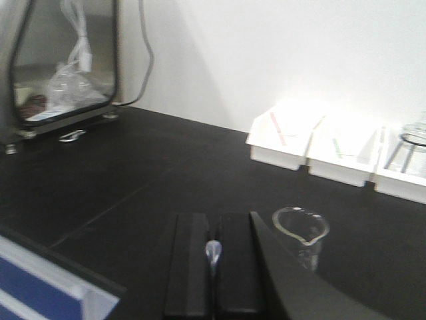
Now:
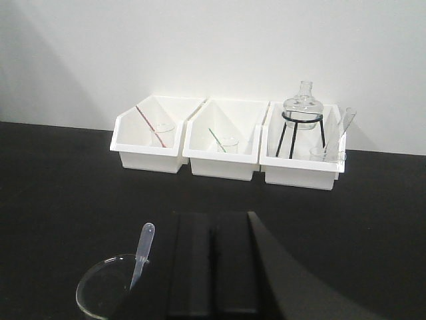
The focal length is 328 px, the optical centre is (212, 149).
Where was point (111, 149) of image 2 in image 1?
[247, 142]
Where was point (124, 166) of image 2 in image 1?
[252, 158]
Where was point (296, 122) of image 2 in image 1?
[413, 144]
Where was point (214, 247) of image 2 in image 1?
on the gripper
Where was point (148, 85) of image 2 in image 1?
[275, 96]
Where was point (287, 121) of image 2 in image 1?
[404, 142]
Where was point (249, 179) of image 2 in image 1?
[361, 185]
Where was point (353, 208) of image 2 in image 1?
out of view
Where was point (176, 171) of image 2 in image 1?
[295, 169]
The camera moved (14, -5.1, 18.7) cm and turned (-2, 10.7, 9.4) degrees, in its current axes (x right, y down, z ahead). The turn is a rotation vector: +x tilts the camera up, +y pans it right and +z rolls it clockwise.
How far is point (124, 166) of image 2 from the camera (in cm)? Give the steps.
Same point in image 1: (252, 158)
Lens distortion: small
Corrected for the turn = (252, 158) rotated by (2, -10.7, -9.4) degrees = (191, 145)
Shift in x = 191 - 124 = 67 px
Pixels from centre = 191 - 212 = -21 px
Depth = (focal length · move right - pixels from centre · move ahead) / shift = (328 · 14 - (-21) · 18.7) / 67 = (4592 - (-392.7)) / 67 = 4984.7 / 67 = 74.4 cm
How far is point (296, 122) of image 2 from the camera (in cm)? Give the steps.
Same point in image 1: (413, 144)
Lens distortion: small
Corrected for the turn = (413, 144) rotated by (2, -10.7, -9.4) degrees = (333, 108)
Shift in x = 333 - 296 = 37 px
Pixels from centre = 333 - 212 = 121 px
Depth = (focal length · move right - pixels from centre · move ahead) / shift = (328 · 14 - 121 · 18.7) / 37 = (4592 - 2262.7) / 37 = 2329.3 / 37 = 63.0 cm
